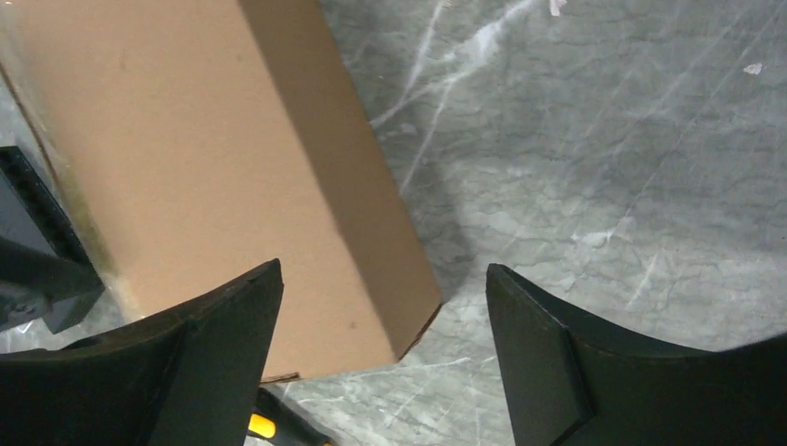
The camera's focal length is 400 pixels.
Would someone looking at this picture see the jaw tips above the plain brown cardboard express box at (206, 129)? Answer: no
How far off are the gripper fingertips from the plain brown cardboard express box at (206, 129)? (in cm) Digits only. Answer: 11.3
